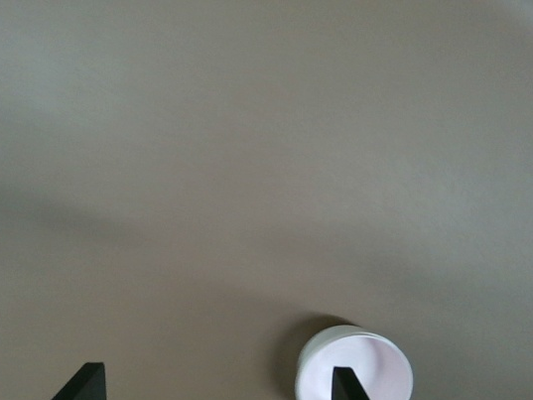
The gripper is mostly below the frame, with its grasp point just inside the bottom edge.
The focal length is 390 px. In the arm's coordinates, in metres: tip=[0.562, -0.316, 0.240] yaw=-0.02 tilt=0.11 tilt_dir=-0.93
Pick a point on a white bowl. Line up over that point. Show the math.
White bowl: pixel (312, 370)
Where the gripper would land: (217, 261)
Error right in the picture: about 0.093 m
Error up in the picture: about -0.112 m
Picture right, in the arm's axes = (cos(yaw), sin(yaw)) = (cos(-0.02), sin(-0.02)) = (1.000, -0.020)
Picture up, in the arm's axes = (-sin(yaw), cos(yaw)) = (0.020, 1.000)
Move = error right * picture right + error up * picture up = 0.093 * (1.000, -0.020) + (-0.112) * (0.020, 1.000) = (0.091, -0.114) m
Goal = tip + move = (0.562, -0.316) + (0.091, -0.114) = (0.653, -0.430) m
Length of the move = sqrt(0.091^2 + (-0.114)^2) = 0.146 m
Lined up already (within 0.02 m)? 0.146 >= 0.02, so no
